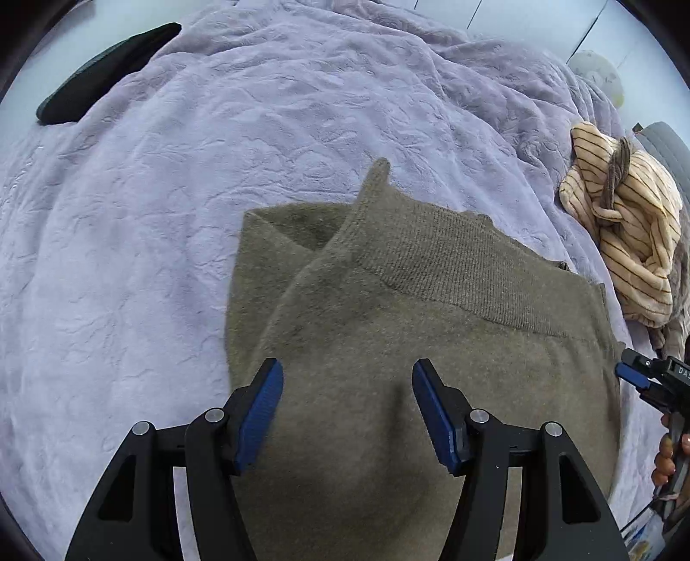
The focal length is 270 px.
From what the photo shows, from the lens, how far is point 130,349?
12.0 centimetres

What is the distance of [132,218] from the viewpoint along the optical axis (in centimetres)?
14.0

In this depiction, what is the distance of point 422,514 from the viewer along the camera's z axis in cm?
11.1

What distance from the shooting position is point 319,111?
0.214 metres

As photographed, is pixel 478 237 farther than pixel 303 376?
Yes

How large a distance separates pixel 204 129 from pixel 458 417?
10.54 inches

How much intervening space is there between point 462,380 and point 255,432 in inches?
4.81

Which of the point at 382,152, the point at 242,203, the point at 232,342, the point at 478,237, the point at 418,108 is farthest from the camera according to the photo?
the point at 418,108

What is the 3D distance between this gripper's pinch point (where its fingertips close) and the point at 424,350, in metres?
0.049

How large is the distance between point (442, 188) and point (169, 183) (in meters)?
0.223

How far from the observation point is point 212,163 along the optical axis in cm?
16.8

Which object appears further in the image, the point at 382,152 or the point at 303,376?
the point at 382,152

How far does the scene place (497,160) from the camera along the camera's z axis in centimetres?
24.6

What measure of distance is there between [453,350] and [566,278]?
0.577ft

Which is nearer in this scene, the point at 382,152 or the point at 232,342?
the point at 232,342

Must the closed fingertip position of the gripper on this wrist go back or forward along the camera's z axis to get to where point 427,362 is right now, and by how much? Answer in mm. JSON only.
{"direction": "back", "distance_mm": 22}

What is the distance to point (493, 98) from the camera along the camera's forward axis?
293 mm

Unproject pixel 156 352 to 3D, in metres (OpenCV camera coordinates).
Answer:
(-0.112, 0.034, 0.125)

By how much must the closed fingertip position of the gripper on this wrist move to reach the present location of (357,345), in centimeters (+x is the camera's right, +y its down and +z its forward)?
(0.6, -0.7, 1.1)

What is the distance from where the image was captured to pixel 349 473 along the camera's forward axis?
0.114m

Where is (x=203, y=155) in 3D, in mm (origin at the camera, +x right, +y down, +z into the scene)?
(-114, -110, 169)

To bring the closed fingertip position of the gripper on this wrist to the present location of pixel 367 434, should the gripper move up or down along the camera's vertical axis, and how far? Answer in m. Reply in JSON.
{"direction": "down", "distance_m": 0.038}

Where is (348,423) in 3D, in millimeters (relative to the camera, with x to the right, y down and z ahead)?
(1, 66, 124)

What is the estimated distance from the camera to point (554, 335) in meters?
0.176

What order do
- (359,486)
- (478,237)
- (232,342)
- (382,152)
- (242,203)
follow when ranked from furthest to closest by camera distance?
(382,152), (478,237), (242,203), (232,342), (359,486)

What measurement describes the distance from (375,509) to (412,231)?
17.2cm

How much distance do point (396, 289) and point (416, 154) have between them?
14.5 cm
